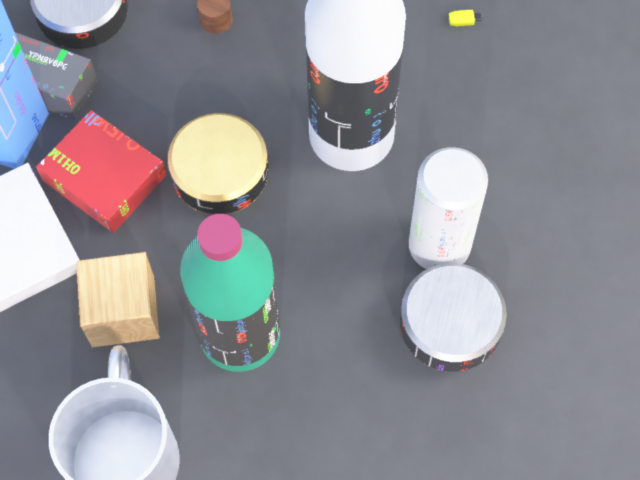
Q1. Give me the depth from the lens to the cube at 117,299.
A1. Looks like 99.2 cm.

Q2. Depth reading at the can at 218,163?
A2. The depth is 106.3 cm.

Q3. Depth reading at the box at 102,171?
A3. Its depth is about 106.8 cm.

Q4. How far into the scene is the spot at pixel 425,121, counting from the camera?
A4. The spot at pixel 425,121 sits about 111.7 cm away.

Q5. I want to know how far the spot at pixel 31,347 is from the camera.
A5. 103.5 cm, roughly.

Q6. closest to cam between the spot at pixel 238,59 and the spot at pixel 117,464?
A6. The nearer one is the spot at pixel 117,464.

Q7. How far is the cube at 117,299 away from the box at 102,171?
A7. My estimate is 13.3 cm.

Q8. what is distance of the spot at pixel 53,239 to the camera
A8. 105.2 cm.

